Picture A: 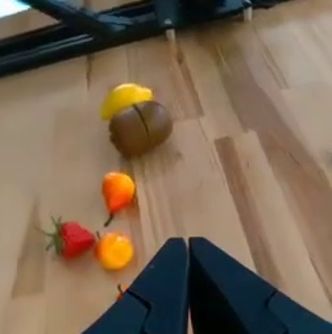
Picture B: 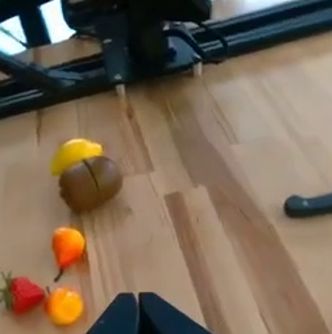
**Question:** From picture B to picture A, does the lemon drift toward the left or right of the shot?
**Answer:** Right

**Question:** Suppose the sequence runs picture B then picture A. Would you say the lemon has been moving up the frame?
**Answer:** Yes

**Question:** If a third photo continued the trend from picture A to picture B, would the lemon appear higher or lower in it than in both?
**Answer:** Lower

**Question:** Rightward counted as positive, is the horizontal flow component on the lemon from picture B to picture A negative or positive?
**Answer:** Positive

